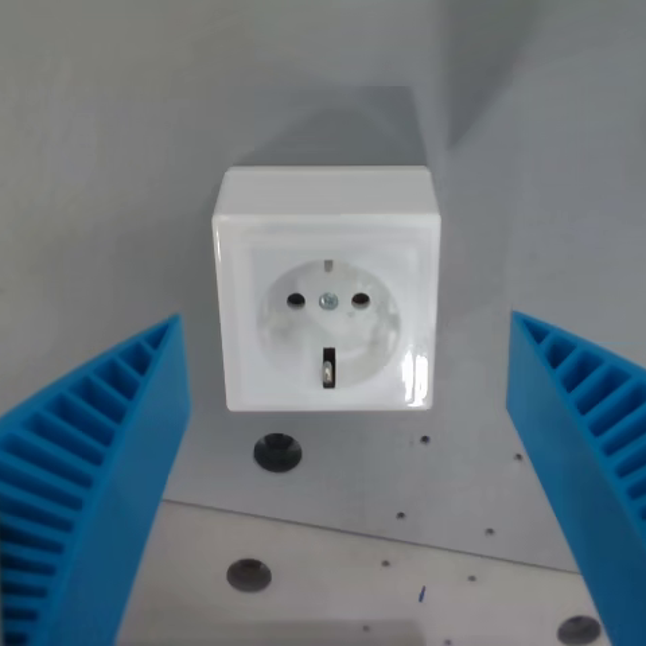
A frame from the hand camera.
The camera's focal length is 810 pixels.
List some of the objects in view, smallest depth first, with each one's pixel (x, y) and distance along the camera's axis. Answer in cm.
- white power socket: [327, 276]; 23.2 cm
- metal screw: [329, 302]; 24.0 cm

